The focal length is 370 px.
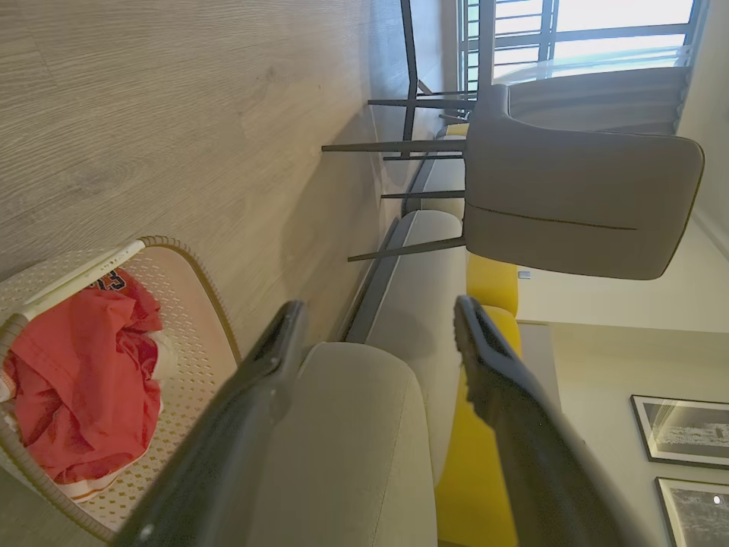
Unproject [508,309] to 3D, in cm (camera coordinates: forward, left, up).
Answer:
(228.0, -90.2, -22.3)

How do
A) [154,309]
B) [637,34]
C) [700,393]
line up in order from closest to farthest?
[154,309] → [700,393] → [637,34]

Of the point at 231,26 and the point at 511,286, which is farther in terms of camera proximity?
the point at 511,286

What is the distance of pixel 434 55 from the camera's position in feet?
8.851

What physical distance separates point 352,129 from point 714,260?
315.7 cm

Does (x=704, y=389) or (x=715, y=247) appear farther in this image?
(x=715, y=247)

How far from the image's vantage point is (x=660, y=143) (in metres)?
0.735

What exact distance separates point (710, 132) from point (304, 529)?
166.23 inches

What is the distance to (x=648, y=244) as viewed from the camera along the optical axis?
0.842 metres

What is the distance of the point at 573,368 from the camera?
2.491m

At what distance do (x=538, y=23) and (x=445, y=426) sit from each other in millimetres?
3632

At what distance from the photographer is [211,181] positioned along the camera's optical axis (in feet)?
2.173

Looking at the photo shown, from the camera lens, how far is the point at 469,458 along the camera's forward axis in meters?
1.474

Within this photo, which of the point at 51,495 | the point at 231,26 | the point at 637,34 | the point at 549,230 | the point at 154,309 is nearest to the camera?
the point at 51,495

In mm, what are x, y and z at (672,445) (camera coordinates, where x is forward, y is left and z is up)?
(1982, -1761, -993)

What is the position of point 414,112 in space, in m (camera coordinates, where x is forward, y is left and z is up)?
(1.668, -0.231, 0.750)

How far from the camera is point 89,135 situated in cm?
46.1

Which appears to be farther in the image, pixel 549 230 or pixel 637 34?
pixel 637 34

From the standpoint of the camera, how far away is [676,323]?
2271 millimetres

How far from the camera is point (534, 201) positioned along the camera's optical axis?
93.2 centimetres

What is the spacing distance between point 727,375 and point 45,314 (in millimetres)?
3356

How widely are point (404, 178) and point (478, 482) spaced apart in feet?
4.781

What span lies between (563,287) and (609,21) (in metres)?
2.445
